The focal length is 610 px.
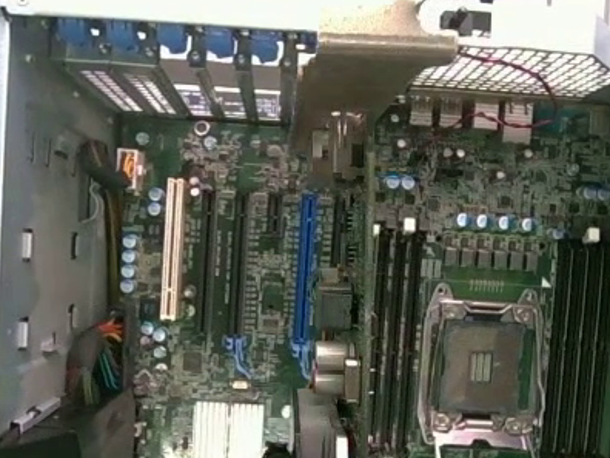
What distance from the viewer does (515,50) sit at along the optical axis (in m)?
0.246

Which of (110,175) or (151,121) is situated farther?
(151,121)

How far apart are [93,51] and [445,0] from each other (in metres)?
0.150

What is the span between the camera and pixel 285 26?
23.4cm

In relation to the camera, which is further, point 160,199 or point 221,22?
point 160,199

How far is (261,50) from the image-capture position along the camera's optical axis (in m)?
0.267

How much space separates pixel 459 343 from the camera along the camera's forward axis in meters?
0.380

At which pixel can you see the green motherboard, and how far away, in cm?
(479,215), 38.6 cm

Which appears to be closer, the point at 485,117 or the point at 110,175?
the point at 110,175

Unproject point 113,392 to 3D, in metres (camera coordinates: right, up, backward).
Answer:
(-0.107, -0.091, -0.331)

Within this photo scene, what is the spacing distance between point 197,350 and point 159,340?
0.081 ft

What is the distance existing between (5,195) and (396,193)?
22.9cm

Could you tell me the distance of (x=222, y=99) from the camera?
333 mm

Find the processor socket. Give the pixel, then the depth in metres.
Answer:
(479, 369), 0.380 metres

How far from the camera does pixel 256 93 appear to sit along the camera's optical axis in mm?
316

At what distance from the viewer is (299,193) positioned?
0.382 metres

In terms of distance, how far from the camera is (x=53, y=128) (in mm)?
280

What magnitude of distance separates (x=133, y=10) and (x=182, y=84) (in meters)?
0.075

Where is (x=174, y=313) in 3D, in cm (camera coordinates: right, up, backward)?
(-7.9, -5.1, -36.2)
